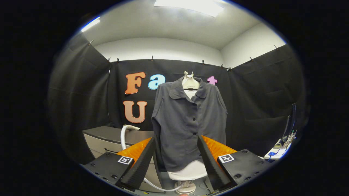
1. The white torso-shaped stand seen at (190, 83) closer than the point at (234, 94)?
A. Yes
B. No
A.
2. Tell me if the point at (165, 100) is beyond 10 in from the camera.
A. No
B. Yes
B.
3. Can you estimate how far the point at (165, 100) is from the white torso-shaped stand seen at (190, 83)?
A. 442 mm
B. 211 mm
B.
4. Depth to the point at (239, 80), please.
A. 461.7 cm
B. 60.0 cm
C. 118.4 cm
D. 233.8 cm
C.
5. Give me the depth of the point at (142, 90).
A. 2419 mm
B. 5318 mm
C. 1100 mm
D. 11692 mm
C.
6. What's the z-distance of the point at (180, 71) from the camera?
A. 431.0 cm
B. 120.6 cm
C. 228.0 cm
B.
